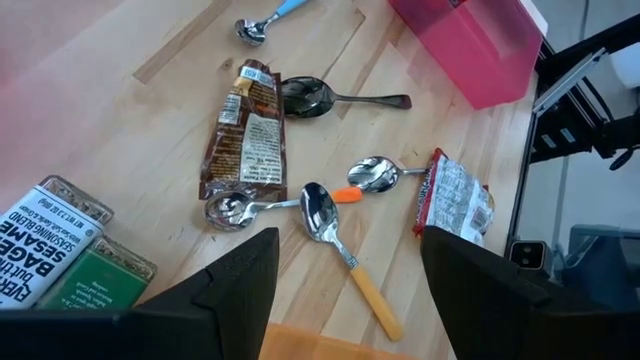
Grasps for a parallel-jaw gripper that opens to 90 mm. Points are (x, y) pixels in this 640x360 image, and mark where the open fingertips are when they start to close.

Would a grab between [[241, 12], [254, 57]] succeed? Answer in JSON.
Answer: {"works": true}

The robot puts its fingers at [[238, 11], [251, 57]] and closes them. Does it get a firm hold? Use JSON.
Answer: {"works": true}

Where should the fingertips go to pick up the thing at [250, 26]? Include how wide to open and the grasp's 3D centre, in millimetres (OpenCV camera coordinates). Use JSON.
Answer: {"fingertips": [[237, 4], [261, 65]], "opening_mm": 66, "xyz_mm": [-74, -148, 322]}

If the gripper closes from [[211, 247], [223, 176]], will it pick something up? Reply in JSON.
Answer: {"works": true}

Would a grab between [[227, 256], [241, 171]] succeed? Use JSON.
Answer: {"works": true}

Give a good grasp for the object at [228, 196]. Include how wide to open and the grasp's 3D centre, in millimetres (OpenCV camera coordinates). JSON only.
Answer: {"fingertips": [[224, 243], [237, 182]], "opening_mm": 54, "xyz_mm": [-78, 25, 275]}

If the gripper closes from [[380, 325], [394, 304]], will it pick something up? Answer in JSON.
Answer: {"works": false, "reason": "off_balance"}

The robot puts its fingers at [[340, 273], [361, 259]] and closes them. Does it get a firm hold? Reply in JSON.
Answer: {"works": true}

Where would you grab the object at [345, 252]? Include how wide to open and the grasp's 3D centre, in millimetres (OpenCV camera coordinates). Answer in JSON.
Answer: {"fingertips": [[339, 276], [360, 256]], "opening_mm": 34, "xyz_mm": [28, 84, 330]}

